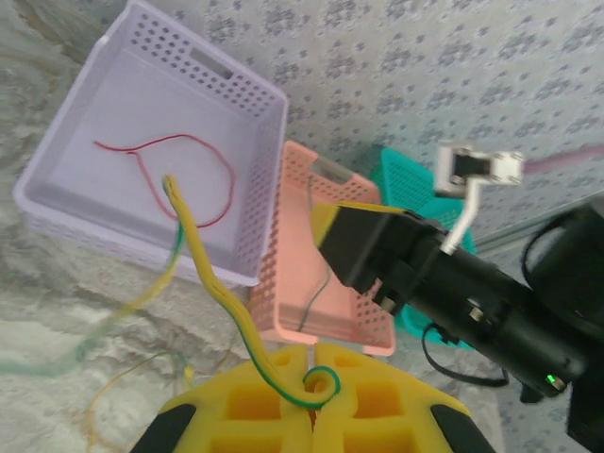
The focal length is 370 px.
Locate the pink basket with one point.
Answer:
(283, 311)

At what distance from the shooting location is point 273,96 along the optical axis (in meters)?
0.597

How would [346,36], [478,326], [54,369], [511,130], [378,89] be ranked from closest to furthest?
1. [478,326]
2. [54,369]
3. [346,36]
4. [378,89]
5. [511,130]

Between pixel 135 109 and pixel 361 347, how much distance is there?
0.450 meters

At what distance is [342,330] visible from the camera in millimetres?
592

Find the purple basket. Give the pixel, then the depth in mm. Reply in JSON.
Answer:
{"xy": [269, 99], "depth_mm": 601}

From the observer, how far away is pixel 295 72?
59.9 cm

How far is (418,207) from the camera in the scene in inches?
33.22

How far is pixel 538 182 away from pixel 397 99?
0.402 meters

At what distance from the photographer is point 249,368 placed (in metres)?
0.078

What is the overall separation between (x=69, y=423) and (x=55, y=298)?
12.0 centimetres

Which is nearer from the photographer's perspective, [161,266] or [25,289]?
[25,289]

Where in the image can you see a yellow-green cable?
[203,260]

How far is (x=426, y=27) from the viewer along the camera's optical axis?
20.64 inches

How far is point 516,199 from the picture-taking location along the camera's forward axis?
0.850 metres

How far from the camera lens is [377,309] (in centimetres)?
58.0

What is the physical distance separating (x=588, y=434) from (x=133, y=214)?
46.5cm

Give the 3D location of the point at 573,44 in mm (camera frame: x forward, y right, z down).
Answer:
(532, 388, -265)

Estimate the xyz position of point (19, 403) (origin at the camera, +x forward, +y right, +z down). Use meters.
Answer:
(0.327, -0.256, 0.157)

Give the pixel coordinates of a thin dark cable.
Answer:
[310, 303]

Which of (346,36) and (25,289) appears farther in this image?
(346,36)
